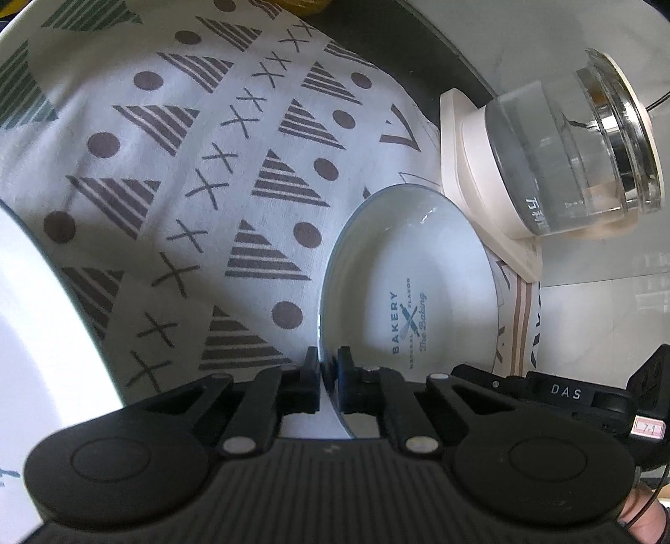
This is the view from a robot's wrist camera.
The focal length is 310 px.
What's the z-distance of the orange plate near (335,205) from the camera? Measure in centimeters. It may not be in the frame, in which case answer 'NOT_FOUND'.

NOT_FOUND

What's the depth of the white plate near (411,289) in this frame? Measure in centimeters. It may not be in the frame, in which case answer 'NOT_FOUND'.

Roughly 21.4 cm.

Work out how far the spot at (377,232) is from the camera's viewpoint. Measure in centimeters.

Roughly 19.2 cm.

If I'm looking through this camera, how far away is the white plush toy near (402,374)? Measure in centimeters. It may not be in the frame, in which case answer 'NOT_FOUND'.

NOT_FOUND

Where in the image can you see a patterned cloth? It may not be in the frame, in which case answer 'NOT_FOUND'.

(189,168)

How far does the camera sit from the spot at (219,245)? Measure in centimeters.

Roughly 14.8 cm.

